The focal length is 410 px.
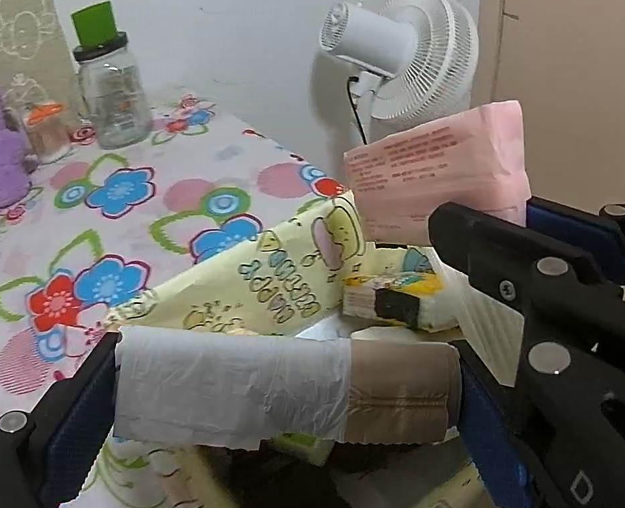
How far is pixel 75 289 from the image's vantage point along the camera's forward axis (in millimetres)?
312

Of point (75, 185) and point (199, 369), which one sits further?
point (75, 185)

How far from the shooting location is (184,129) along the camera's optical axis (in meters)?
0.499

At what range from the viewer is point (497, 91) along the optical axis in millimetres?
1064

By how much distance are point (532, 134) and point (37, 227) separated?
1.198m

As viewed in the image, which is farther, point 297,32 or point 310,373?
point 297,32

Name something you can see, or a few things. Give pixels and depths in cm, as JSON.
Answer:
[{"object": "yellow fabric bin", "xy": [279, 274], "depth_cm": 21.7}, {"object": "flowered tablecloth", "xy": [119, 227], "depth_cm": 36.6}, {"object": "roll", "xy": [286, 394], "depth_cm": 9.4}]

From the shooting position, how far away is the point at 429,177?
12.3cm

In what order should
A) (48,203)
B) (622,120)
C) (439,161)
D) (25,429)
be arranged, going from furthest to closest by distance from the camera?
(622,120)
(48,203)
(439,161)
(25,429)

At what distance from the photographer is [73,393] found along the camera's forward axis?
77mm

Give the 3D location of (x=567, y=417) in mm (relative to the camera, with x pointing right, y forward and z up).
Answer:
(36, 47, -24)

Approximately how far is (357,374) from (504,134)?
0.235 feet

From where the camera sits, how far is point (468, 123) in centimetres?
10.0

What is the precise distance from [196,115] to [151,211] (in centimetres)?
20.5

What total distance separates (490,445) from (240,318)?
0.532ft

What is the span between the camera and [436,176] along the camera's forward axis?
120mm

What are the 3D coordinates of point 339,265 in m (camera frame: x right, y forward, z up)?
(0.016, 0.241, -0.007)

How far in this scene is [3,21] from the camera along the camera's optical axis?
0.376 m
